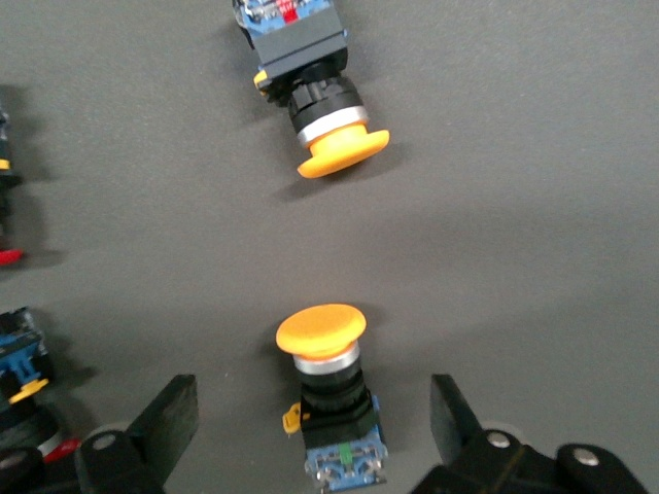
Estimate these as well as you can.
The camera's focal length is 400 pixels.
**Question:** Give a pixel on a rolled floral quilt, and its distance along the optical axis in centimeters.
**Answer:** no rolled floral quilt in view

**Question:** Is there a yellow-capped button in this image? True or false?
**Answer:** true

